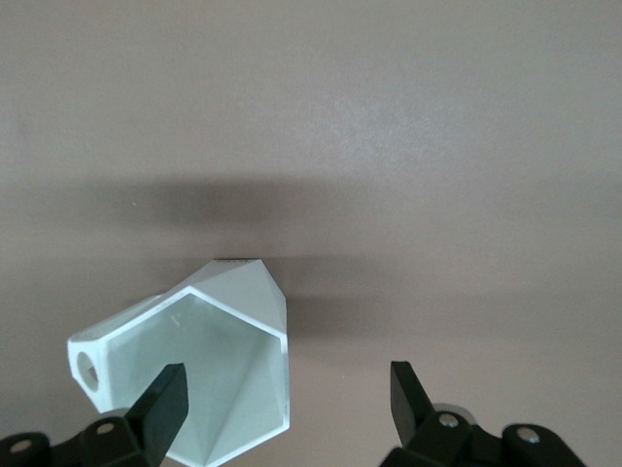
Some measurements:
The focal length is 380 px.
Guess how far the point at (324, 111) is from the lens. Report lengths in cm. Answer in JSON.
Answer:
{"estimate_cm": 23.4}
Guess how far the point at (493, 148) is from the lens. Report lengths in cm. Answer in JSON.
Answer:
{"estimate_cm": 24.0}
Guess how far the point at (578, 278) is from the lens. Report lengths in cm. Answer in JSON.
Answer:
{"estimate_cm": 25.8}
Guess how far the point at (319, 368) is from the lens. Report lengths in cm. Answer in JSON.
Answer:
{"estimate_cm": 27.0}
